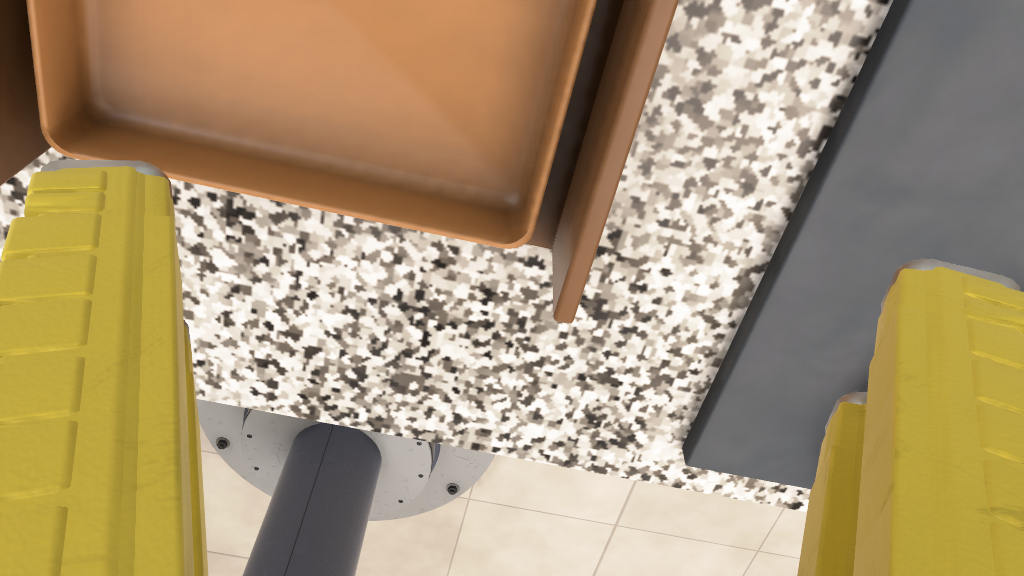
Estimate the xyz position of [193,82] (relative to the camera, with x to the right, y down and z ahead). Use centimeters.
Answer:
(-12.0, -7.7, 29.7)

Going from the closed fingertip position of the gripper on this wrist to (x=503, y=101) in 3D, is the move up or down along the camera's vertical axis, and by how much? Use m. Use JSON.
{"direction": "up", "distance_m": 0.074}

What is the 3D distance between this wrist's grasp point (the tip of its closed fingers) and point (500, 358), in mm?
231

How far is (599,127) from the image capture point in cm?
27.5

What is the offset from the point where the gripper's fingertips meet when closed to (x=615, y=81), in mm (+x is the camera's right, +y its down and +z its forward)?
(32, -73, 115)

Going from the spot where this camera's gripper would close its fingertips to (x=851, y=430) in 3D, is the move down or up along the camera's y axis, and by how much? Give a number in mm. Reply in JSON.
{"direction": "down", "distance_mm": 21}

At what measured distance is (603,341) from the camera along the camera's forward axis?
1.207ft

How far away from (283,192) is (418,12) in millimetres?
81

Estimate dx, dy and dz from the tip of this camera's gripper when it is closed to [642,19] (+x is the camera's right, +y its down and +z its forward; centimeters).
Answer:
(3.6, -8.5, 9.0)

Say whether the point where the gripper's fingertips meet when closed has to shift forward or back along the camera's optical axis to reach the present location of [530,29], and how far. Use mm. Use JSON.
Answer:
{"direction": "forward", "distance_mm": 135}

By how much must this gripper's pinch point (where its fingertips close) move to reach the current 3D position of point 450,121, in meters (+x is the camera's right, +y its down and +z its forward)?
(-0.026, -0.068, 0.155)

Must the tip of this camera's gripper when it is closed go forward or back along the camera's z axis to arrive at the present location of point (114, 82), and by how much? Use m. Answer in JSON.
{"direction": "forward", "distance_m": 0.151}

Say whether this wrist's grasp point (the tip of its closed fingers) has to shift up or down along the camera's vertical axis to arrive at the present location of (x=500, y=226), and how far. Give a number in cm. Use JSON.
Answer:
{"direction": "up", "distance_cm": 2.8}

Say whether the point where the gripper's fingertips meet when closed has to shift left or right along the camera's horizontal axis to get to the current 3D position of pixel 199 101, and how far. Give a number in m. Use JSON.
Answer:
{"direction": "left", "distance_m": 0.122}

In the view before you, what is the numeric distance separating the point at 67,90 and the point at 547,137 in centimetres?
17.4

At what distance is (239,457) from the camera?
1.448 m

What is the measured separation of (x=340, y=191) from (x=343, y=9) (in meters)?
0.065

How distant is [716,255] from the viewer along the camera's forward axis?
13.41 inches

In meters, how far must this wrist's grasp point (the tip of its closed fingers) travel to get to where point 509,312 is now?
0.214

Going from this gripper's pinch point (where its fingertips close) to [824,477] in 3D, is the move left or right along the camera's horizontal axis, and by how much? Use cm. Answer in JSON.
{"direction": "right", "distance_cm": 5.1}
